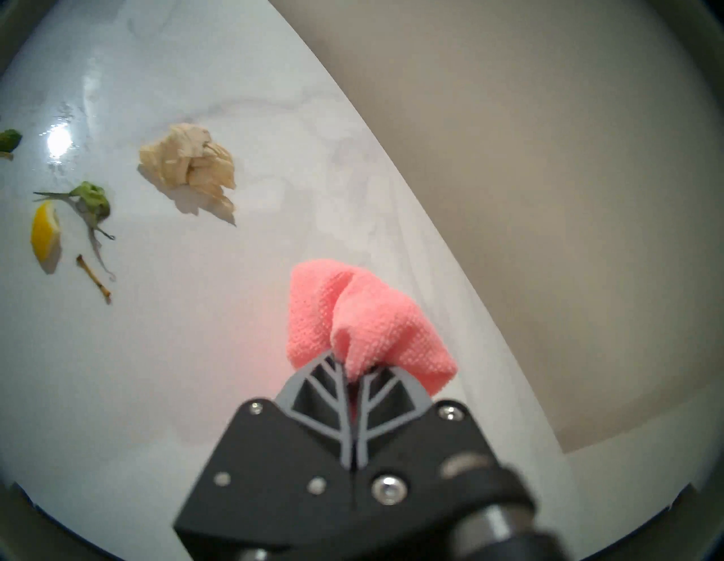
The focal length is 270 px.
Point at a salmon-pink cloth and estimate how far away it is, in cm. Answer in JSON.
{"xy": [364, 321], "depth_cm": 10.3}
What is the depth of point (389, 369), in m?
0.098
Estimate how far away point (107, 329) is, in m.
0.116
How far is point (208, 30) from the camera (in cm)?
34.7
